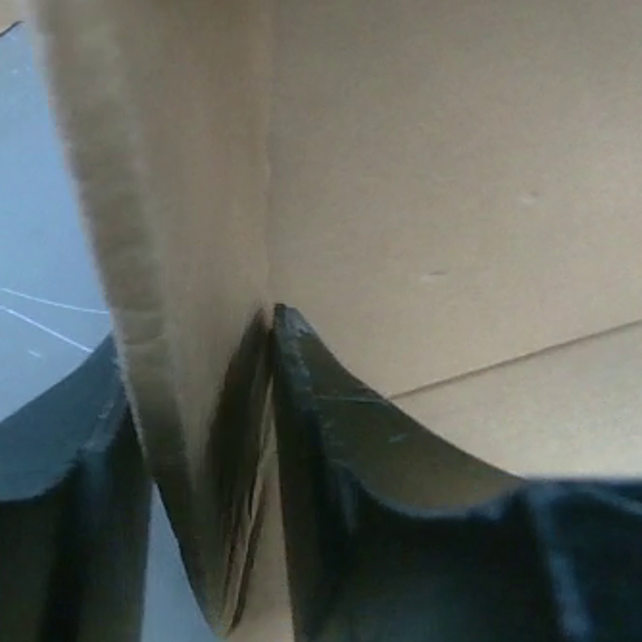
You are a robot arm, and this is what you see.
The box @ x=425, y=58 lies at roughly 165 millimetres from the camera.
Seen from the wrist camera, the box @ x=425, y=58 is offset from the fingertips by 45 millimetres to the right.
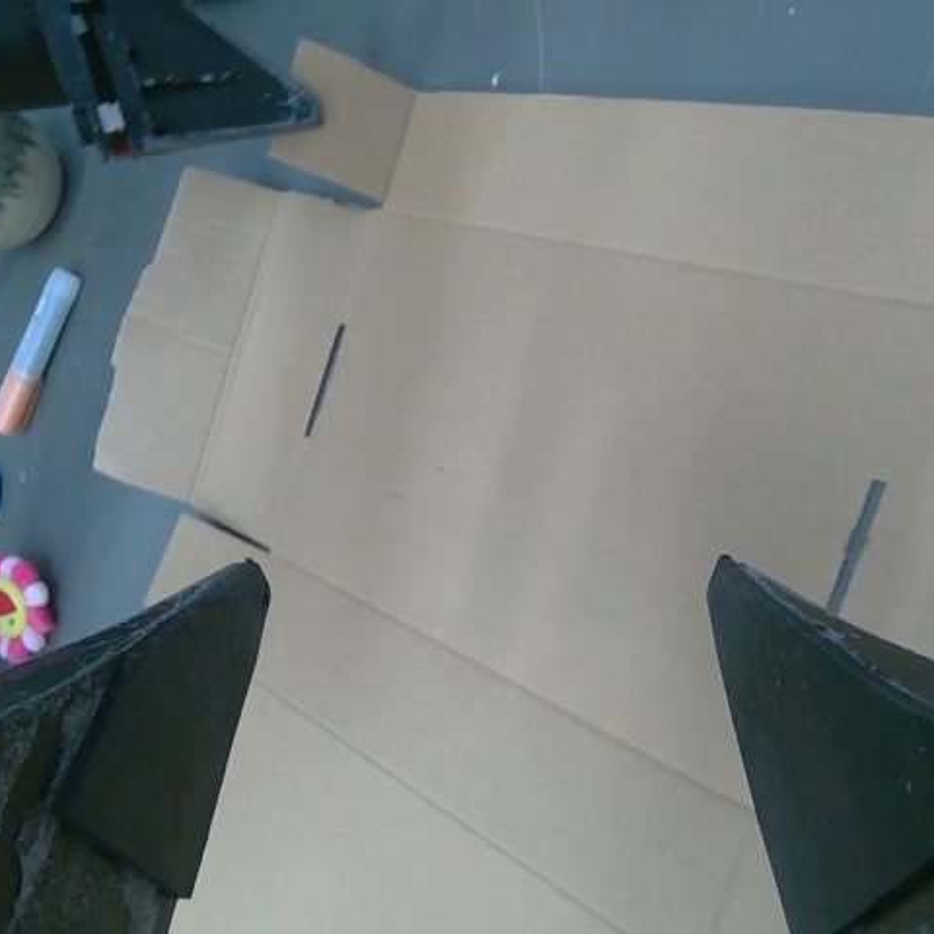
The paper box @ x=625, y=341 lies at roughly 304 millimetres from the camera.
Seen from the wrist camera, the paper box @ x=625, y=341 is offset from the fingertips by 52 millimetres to the right.
